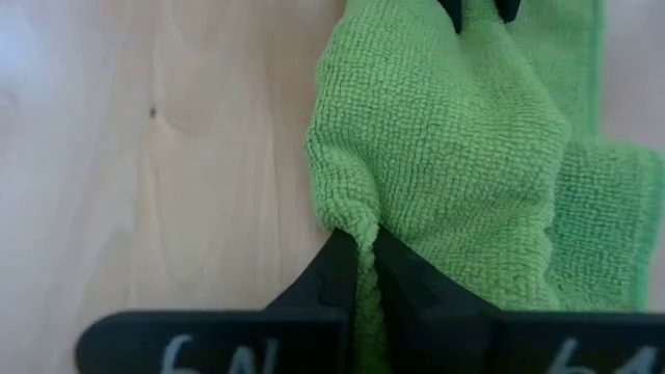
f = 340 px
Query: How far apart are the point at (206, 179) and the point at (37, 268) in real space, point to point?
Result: That's roughly 5.0 centimeters.
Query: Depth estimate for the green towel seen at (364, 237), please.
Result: Looks like 9.3 centimeters.
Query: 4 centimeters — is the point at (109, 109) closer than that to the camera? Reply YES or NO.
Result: NO
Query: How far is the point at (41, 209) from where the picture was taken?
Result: Approximately 9.6 centimeters.
